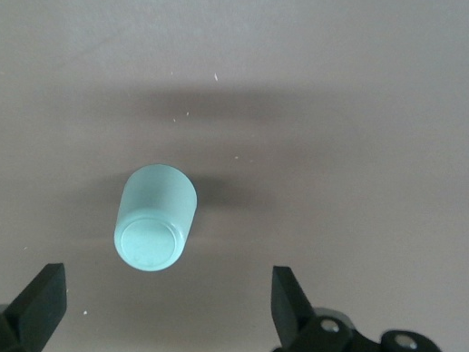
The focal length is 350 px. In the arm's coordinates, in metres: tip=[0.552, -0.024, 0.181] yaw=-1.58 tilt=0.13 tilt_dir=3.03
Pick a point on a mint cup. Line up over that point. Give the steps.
Mint cup: pixel (158, 207)
Spot straight below the gripper: (185, 160)
Error right in the picture ≈ -0.020 m
Error up in the picture ≈ -0.018 m
Picture right, in the arm's axes = (cos(yaw), sin(yaw)) = (cos(-1.58), sin(-1.58)) = (-0.009, -1.000)
Picture up, in the arm's axes = (-sin(yaw), cos(yaw)) = (1.000, -0.009)
Move = error right * picture right + error up * picture up = -0.020 * (-0.009, -1.000) + (-0.018) * (1.000, -0.009) = (-0.018, 0.020) m
Target = tip + move = (0.552, -0.024) + (-0.018, 0.020) = (0.534, -0.004) m
Length of the move = sqrt((-0.018)^2 + 0.020^2) = 0.027 m
Lined up already (within 0.02 m)? 0.027 >= 0.02, so no
